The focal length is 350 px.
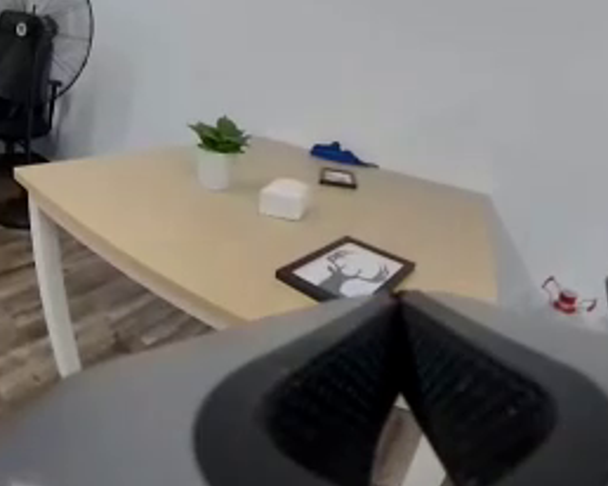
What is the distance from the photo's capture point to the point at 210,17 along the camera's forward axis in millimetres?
1482

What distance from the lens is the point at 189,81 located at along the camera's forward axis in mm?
1653

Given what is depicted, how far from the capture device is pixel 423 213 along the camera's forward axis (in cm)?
91.0

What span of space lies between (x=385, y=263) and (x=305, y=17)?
1.149 metres

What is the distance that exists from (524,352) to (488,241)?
80.1 centimetres

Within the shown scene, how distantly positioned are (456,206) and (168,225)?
0.776 meters

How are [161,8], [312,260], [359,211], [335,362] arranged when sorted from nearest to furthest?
[335,362], [312,260], [359,211], [161,8]

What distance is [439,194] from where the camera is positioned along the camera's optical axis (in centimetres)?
109.1

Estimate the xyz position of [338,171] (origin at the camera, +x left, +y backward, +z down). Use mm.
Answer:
(-109, -1155, -232)

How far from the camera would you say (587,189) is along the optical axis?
993 millimetres

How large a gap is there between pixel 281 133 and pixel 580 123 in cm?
118.9

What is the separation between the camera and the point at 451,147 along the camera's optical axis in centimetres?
117.1

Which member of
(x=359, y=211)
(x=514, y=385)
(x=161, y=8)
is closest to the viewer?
(x=514, y=385)

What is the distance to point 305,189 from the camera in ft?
2.587

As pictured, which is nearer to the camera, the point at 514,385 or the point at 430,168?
the point at 514,385

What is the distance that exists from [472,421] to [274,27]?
1587mm

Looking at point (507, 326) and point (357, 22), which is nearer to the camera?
point (507, 326)

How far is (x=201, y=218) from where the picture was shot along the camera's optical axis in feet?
2.347

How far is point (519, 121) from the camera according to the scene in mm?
1024

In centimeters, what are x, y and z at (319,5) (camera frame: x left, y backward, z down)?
(-2.7, -121.7, -93.8)

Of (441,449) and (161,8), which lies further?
(161,8)

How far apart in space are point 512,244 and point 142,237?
1.178 meters

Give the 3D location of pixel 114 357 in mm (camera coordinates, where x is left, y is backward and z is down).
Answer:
(670, -1286, 427)
